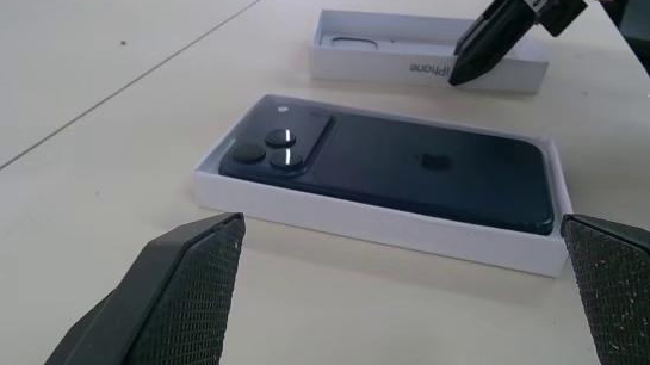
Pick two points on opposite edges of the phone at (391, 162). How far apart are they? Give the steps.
Actual size ≈ 15.9 cm
Edge pixels: (233, 133), (549, 191)
Apparent size = sqrt((549 - 233)^2 + (191 - 133)^2) = 321 px
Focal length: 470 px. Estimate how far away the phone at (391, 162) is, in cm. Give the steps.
Depth = focal length * actual size / apparent size = 470 * 15.9 / 321 = 23.3 cm
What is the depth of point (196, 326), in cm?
7.6
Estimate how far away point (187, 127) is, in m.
0.290
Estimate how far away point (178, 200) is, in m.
0.234
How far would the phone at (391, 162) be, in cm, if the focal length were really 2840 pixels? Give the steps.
Depth = focal length * actual size / apparent size = 2840 * 15.9 / 321 = 140.7 cm
